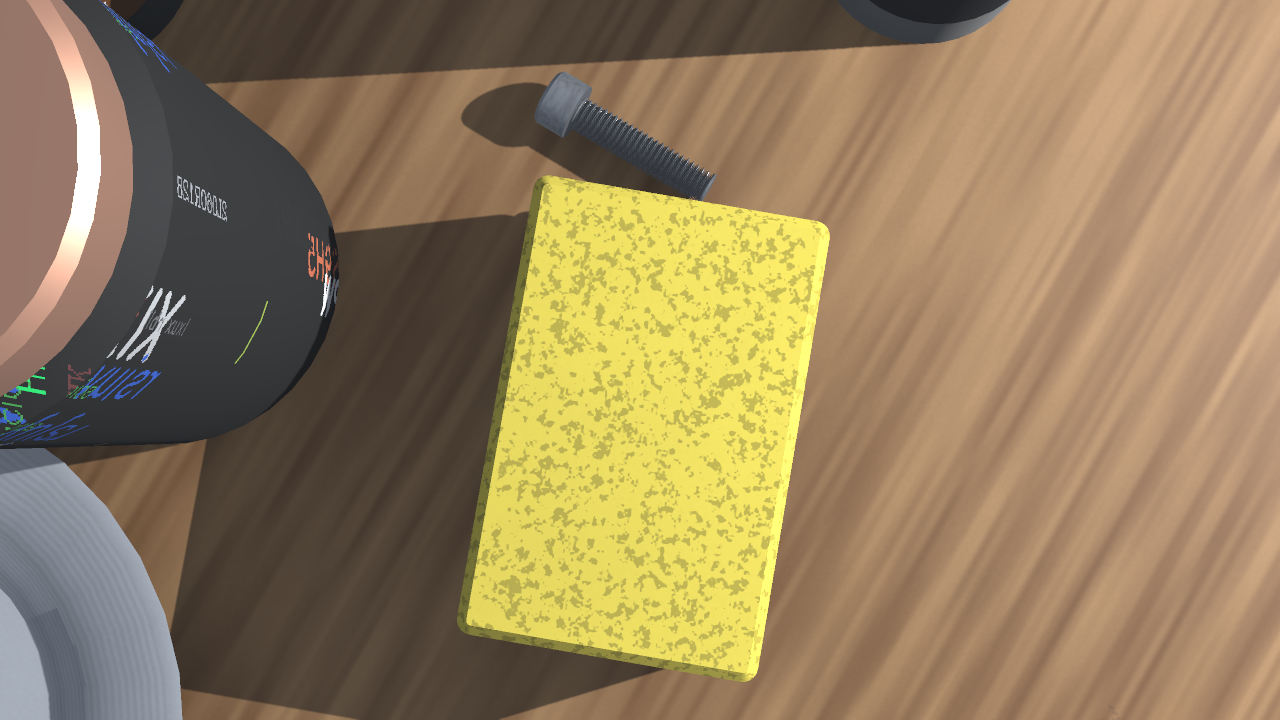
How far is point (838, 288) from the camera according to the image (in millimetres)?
298

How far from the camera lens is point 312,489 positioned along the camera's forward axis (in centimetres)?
29.6

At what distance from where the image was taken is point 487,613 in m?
0.26

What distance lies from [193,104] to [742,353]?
107 mm

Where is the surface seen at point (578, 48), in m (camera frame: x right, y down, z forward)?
(-0.014, -0.068, 0.301)

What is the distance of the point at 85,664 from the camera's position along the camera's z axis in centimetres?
28.4

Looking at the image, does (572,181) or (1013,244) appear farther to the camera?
(1013,244)

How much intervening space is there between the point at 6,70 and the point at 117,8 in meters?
0.12

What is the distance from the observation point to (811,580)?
295 millimetres

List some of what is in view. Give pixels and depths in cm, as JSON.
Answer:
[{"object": "bolt", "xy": [616, 136], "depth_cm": 29.0}]

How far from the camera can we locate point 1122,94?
0.985 ft

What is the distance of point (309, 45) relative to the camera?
0.30 m

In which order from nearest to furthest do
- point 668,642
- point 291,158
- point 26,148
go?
point 26,148 < point 668,642 < point 291,158

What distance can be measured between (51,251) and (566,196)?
109mm

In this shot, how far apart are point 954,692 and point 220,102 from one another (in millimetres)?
190

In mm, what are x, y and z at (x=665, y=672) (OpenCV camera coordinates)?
(5, 67, 294)

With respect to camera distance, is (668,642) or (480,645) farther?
(480,645)

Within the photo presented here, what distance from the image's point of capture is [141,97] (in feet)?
0.61
